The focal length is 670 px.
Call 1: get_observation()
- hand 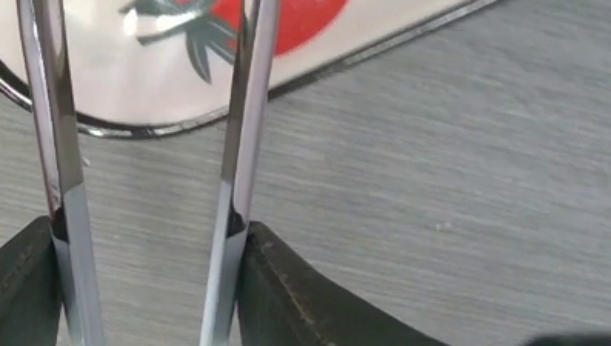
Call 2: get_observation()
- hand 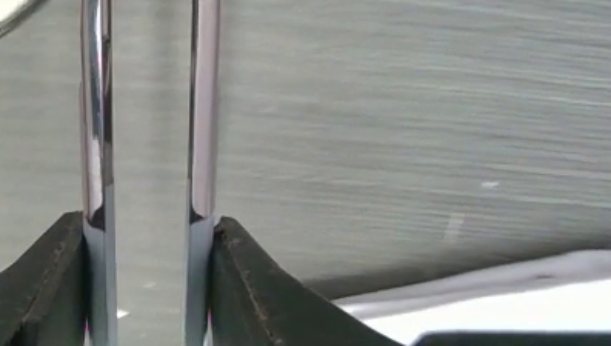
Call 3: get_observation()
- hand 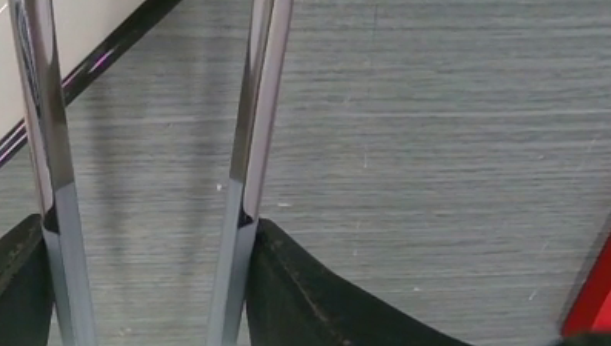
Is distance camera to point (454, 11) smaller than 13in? yes
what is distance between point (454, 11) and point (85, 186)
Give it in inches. My estimate is 4.3in.
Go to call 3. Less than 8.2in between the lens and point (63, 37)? yes
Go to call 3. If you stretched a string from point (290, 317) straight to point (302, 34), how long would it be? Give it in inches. Estimated: 3.6in.
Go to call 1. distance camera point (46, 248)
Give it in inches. Roughly 4.6in from the viewpoint.
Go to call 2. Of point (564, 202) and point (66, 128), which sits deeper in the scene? Point (564, 202) is farther.
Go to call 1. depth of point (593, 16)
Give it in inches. Roughly 7.3in from the viewpoint.
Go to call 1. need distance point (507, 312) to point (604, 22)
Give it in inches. My estimate is 4.7in.
